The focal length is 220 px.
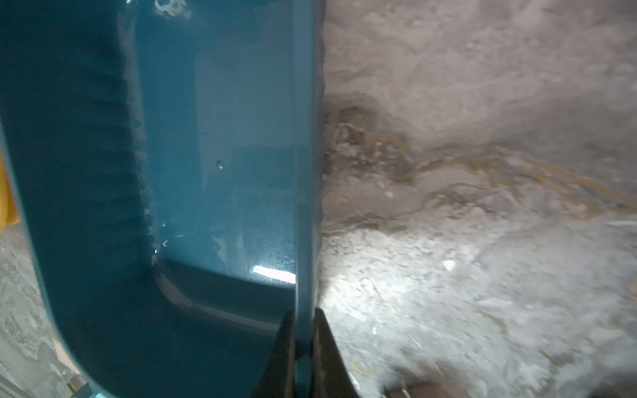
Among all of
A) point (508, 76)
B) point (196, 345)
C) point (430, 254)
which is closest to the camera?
point (508, 76)

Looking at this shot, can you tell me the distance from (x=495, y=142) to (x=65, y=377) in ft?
1.687

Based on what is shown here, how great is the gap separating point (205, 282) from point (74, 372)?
0.970 ft

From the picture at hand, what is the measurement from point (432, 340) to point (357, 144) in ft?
0.370

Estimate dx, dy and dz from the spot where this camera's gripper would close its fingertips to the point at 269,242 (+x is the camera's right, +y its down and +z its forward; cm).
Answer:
(-2.5, -2.4, 4.6)

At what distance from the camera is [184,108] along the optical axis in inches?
5.50

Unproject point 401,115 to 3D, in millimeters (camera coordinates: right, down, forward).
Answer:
(46, -38, 110)

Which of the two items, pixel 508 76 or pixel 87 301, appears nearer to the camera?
pixel 508 76

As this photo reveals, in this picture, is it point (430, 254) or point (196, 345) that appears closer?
point (430, 254)

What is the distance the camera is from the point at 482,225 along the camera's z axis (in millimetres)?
108

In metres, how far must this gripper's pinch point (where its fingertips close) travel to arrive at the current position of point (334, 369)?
0.033

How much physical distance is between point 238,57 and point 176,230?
0.116m

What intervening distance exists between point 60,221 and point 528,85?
0.240m

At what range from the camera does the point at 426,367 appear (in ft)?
0.431

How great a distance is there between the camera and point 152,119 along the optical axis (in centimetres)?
14.9

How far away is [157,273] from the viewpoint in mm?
172

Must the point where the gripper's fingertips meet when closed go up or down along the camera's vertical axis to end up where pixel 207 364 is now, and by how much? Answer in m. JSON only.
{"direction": "down", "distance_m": 0.044}

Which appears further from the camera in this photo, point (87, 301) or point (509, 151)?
point (87, 301)

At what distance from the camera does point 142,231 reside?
16.5cm

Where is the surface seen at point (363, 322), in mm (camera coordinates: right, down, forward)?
(34, 74, 139)

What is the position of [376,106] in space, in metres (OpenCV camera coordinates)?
(0.035, -0.043, 0.113)

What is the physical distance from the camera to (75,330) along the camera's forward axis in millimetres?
131

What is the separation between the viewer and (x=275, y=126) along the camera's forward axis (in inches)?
4.92

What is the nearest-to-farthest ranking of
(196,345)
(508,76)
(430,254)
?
(508,76), (430,254), (196,345)

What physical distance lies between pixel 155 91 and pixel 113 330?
145mm

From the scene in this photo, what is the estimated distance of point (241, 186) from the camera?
0.454 ft

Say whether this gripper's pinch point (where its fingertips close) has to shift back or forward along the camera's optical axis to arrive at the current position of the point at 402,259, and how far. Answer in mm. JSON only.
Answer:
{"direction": "forward", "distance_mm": 29}
